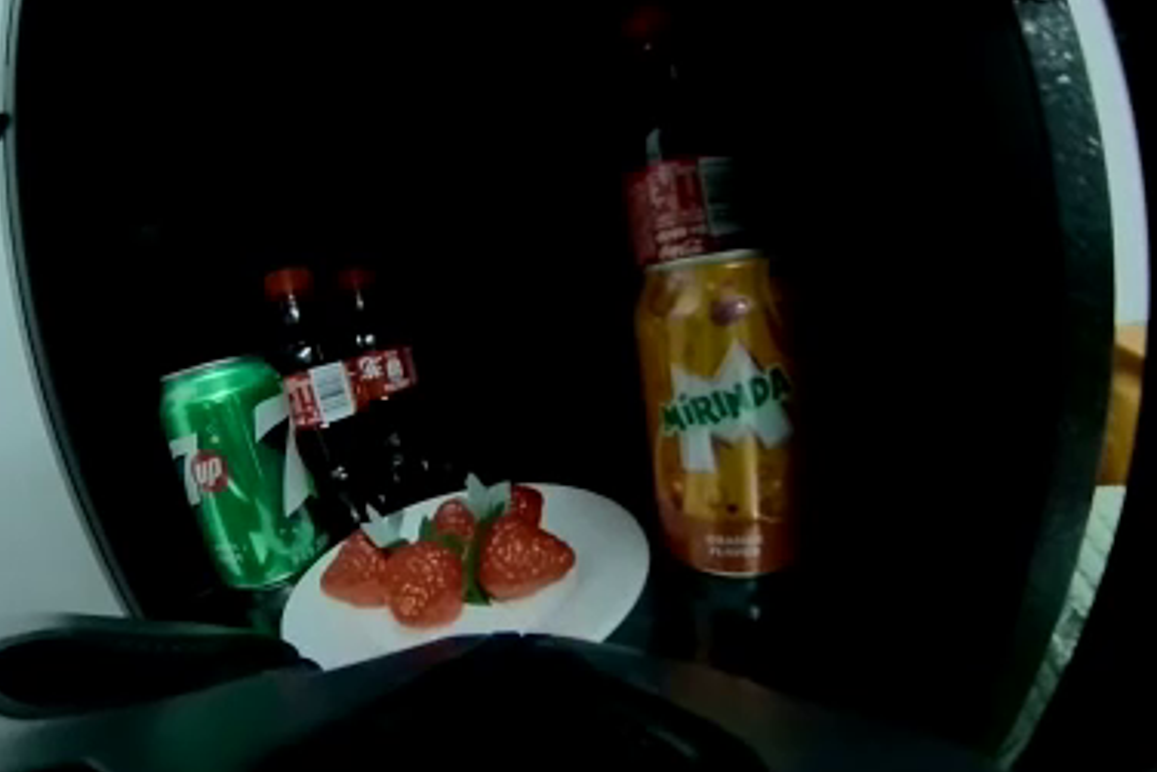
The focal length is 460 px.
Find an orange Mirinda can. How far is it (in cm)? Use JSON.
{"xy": [712, 312], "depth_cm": 13.4}
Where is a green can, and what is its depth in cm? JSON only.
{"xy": [226, 416], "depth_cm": 18.6}
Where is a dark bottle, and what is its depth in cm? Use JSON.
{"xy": [321, 401], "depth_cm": 24.5}
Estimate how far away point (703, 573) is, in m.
0.153
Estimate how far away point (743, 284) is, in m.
0.130
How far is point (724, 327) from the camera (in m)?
0.133
